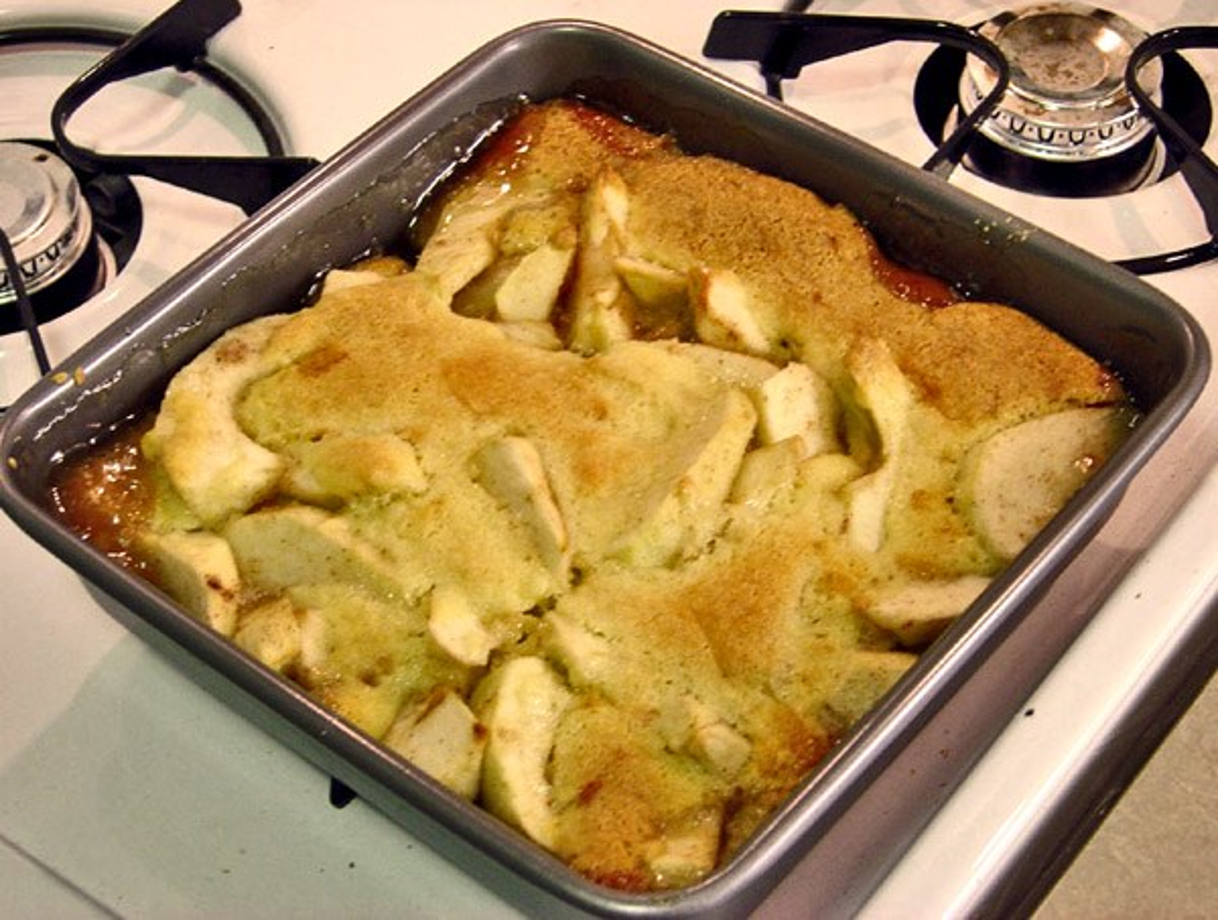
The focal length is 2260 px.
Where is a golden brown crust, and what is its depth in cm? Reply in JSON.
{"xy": [610, 486], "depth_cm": 57.4}
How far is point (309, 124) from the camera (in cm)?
71.5
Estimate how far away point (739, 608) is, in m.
0.556
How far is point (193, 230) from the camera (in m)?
0.689
